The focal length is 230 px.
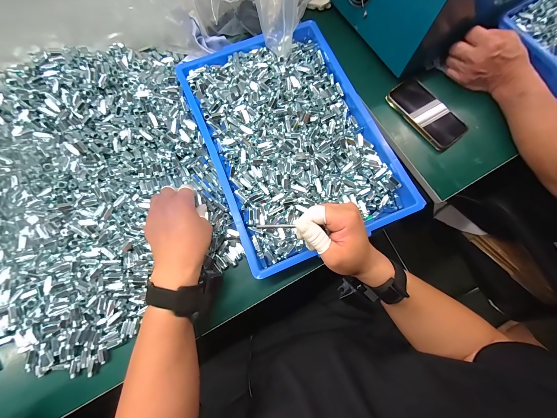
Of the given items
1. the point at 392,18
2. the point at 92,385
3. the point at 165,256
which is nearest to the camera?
the point at 165,256

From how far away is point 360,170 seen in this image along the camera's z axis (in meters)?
0.408

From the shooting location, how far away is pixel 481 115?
461 mm

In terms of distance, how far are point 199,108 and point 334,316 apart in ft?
1.555

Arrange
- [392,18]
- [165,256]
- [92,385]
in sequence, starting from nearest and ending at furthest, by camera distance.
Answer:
1. [165,256]
2. [92,385]
3. [392,18]

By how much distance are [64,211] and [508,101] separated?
81.4cm

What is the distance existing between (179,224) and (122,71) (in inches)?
14.44

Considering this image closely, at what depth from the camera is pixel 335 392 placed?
0.272 meters

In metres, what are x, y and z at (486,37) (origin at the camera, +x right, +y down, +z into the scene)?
(0.366, -0.301, 0.413)

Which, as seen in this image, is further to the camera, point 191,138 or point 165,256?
point 191,138

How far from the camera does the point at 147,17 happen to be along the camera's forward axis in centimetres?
43.6

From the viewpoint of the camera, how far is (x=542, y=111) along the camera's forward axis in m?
0.405

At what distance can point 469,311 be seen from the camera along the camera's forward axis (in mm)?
342

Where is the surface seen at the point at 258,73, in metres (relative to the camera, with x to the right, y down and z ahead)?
(-0.036, -0.250, 0.434)

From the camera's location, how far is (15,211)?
398 millimetres

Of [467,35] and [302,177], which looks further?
[467,35]

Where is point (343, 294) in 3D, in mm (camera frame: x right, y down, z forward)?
(94, 124, 341)

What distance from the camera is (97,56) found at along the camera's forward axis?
457 millimetres

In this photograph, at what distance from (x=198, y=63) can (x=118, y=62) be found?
0.506 ft

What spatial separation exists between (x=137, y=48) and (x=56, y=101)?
18.9 cm

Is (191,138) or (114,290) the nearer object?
(114,290)

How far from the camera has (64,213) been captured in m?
0.390

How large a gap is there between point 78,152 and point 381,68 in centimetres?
61.5
